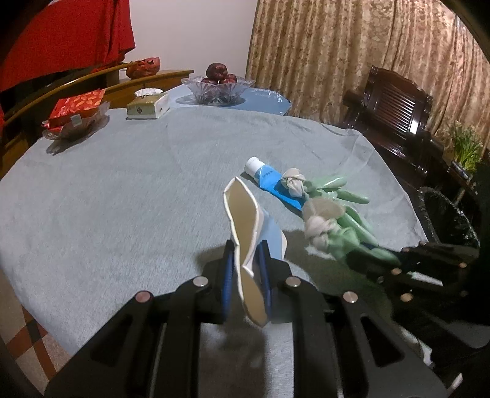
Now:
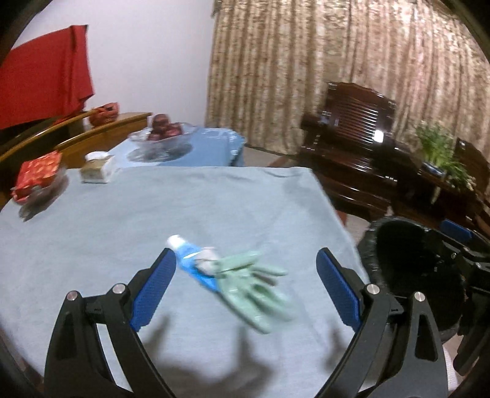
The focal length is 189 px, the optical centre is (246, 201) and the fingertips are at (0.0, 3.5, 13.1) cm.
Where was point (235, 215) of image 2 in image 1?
[305, 154]
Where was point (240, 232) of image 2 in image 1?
[313, 168]
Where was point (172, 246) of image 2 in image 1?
[252, 167]
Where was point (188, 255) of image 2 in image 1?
[268, 177]
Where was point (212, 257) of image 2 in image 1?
[300, 177]
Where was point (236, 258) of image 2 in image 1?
[326, 179]
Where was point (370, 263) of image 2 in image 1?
[423, 215]
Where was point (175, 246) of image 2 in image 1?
[255, 167]
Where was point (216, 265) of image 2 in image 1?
[304, 185]
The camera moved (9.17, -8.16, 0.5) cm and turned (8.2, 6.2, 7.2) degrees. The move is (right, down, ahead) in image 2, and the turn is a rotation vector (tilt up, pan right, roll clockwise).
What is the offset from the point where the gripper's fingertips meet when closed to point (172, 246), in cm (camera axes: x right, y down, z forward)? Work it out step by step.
Match in image 1: (252, 167)
Lens distortion: too large to triangulate
Depth ≈ 27.3 cm
Right of the camera ≈ -11.6 cm
Down from the camera ≈ 7.1 cm
Offset = (right, down, depth) − fingertips = (-11.6, 7.1, 27.3) − (0.0, 3.5, 13.1) = (-11.6, 3.6, 14.2) cm
Between the fingers? no
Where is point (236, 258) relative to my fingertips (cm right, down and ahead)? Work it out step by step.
Match in image 1: (326, 179)
Lens distortion: too large to triangulate
Depth ≈ 23.5 cm
Right of the camera ≈ -1.4 cm
Down from the camera ≈ 7.4 cm
Offset = (right, down, depth) − fingertips = (-1.4, 7.4, 23.5) − (0.0, 3.5, 13.1) = (-1.4, 3.9, 10.4) cm
Between the fingers? no
